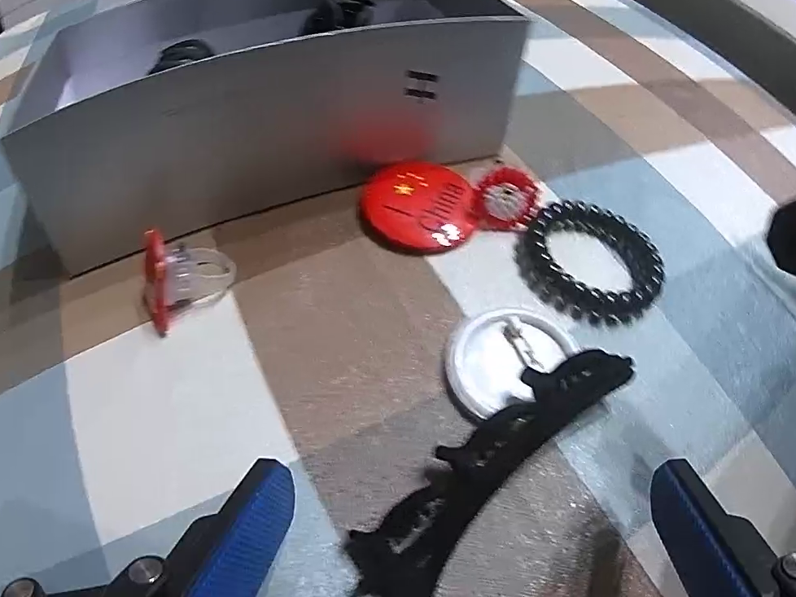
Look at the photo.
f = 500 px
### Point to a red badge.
(419, 206)

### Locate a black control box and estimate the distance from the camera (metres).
There isn't a black control box in this view.

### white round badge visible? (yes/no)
Yes

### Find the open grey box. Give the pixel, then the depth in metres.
(260, 137), 0.143 metres

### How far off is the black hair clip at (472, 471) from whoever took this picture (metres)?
0.126 metres

